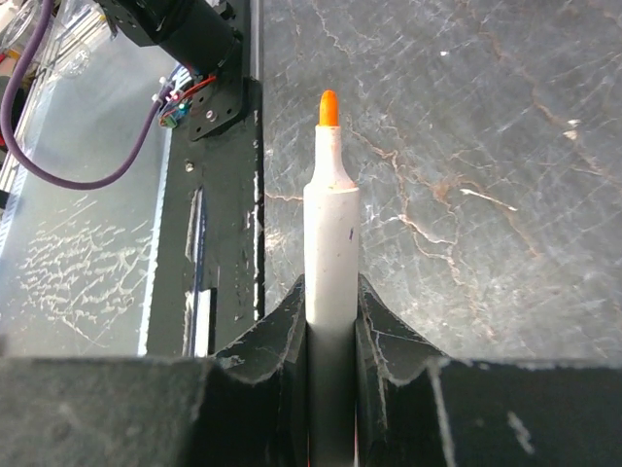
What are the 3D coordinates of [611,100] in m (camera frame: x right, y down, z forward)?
(0.155, -0.068, 0.205)

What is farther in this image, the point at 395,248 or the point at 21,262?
the point at 21,262

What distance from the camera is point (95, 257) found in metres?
0.45

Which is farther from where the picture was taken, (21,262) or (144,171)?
(21,262)

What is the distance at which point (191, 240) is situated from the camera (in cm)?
36.1

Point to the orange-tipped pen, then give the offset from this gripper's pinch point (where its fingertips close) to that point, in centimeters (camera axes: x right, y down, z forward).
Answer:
[330,244], offset (-0.3, -1.5, -5.5)

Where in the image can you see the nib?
(328, 108)

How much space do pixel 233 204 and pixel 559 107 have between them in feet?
0.80

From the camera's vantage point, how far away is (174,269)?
36.1cm

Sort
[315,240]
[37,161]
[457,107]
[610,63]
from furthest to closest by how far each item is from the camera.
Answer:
[37,161], [457,107], [610,63], [315,240]

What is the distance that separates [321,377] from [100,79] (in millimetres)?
687

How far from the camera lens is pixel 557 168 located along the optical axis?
0.686 feet

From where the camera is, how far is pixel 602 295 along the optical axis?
178mm

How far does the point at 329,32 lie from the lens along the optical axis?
14.39 inches

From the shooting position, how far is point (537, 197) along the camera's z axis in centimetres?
21.0

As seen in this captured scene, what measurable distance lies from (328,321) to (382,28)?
0.30 meters

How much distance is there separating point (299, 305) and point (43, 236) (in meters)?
0.55

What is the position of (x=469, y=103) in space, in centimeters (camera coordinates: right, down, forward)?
(9.9, -8.1, 25.5)

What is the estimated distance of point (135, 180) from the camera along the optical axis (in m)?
0.46
